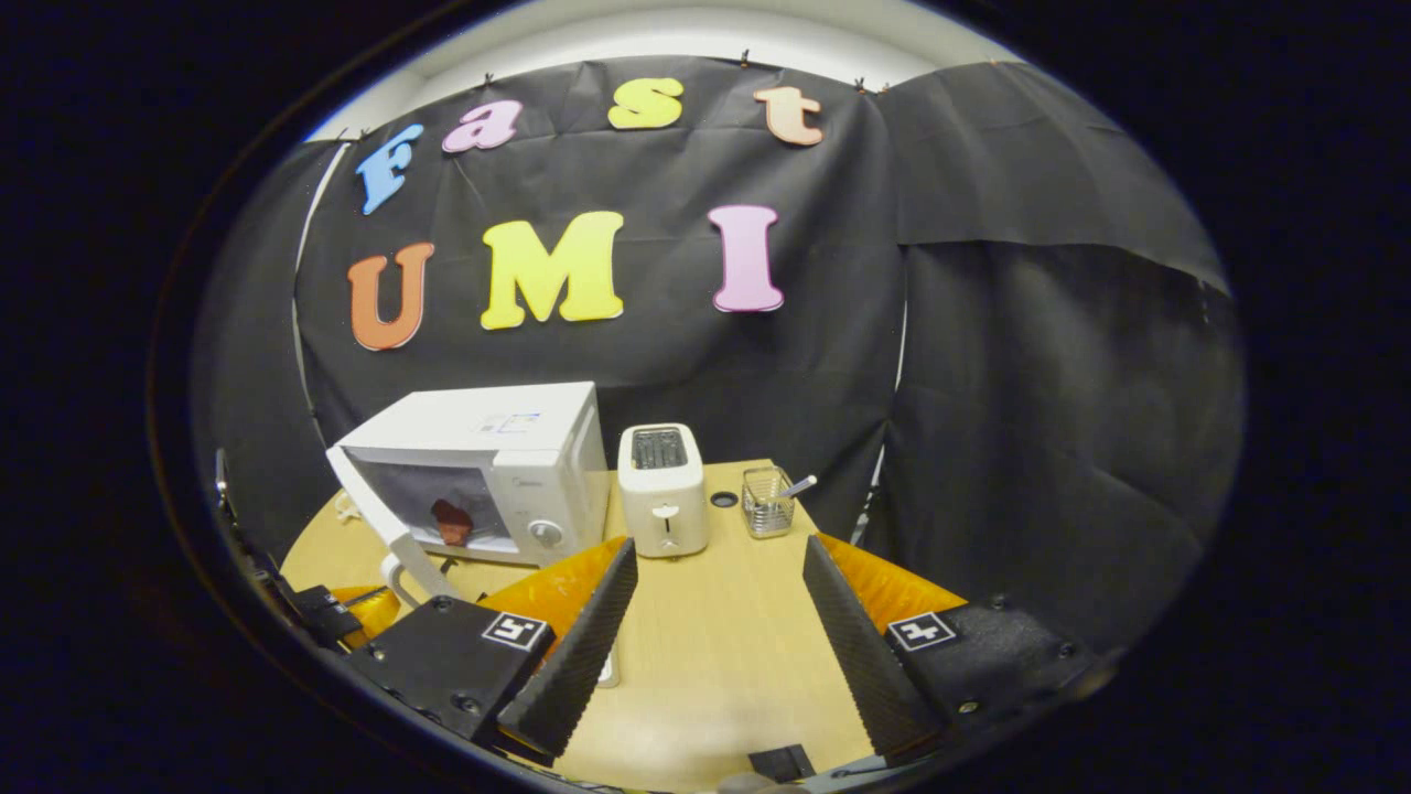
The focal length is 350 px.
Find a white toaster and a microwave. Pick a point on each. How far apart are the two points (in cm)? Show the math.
White toaster: pixel (663, 491), depth ≈ 45.4 cm
Microwave: pixel (496, 441), depth ≈ 37.3 cm
Offset across the image ≈ 21.5 cm
Depth offset = 45.4 - 37.3 = 8.1 cm
Distance = √(offset across the image² + depth offset²) = √(21.5² + 8.1²) = 23.0 cm
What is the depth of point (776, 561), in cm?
48.6
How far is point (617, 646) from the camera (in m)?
0.327
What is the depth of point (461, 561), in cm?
42.7
